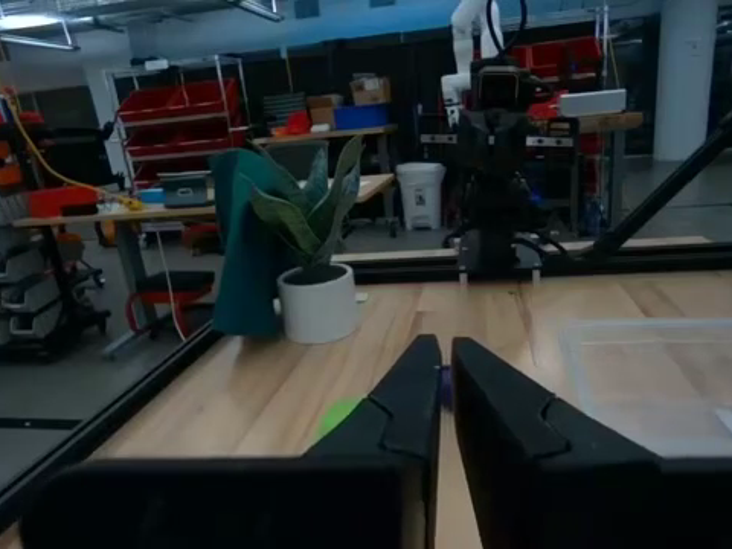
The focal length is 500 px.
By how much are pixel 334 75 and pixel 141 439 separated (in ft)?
18.49

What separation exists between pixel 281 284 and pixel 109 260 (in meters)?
4.52

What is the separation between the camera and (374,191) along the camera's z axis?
2563mm

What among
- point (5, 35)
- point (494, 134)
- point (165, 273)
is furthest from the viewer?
point (5, 35)

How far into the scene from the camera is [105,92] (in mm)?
5967

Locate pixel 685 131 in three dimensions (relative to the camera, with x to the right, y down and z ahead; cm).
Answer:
(346.3, -154.9, 508.7)

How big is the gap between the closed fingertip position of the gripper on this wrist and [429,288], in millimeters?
661

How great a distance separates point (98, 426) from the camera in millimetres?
479

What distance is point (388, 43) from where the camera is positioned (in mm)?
5363

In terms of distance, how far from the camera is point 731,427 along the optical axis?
0.37 meters

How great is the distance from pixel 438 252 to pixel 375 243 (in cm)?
393.4

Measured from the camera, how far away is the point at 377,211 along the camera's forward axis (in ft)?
18.43

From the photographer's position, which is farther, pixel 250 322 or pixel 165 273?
pixel 165 273

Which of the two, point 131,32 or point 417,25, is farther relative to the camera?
point 131,32

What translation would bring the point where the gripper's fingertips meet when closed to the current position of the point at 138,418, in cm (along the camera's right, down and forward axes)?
(-24.4, 12.3, 39.5)

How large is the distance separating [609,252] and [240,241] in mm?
539

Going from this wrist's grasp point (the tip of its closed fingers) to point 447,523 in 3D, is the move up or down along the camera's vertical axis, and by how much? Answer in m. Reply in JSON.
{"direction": "down", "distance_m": 0.146}

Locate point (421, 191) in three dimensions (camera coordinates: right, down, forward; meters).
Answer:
(0.625, -0.922, 5.464)

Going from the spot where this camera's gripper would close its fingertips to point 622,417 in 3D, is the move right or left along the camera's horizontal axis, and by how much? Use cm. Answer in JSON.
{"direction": "right", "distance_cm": 20.0}

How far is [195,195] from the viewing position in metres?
2.57

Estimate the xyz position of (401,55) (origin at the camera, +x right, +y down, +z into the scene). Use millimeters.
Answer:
(396, -2381, 5359)

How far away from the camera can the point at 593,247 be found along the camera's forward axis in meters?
0.74

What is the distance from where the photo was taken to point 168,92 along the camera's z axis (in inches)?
232.30

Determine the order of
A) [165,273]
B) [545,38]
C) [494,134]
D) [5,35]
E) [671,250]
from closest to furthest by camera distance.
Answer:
[494,134] → [671,250] → [165,273] → [545,38] → [5,35]

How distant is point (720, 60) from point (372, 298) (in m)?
5.94

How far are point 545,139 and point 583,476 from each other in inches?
23.23

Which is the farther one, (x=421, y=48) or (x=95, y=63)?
(x=95, y=63)
